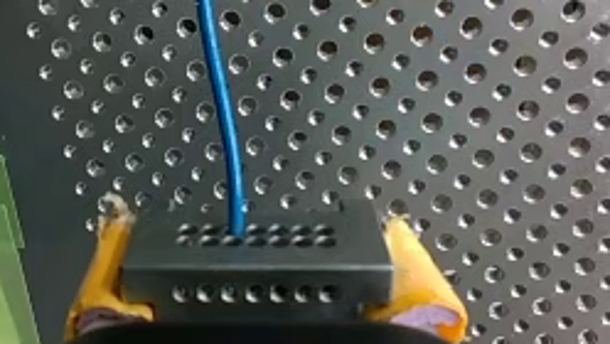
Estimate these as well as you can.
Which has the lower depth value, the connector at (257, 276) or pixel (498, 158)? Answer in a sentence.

Measured from the camera, the closer of the connector at (257, 276) and pixel (498, 158) is the connector at (257, 276).

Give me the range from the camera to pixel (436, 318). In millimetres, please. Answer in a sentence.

From the viewpoint of this photo, pixel (436, 318) is 116 millimeters away.

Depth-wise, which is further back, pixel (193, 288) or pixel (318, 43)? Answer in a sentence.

As for pixel (193, 288) and pixel (318, 43), the farther away is pixel (318, 43).

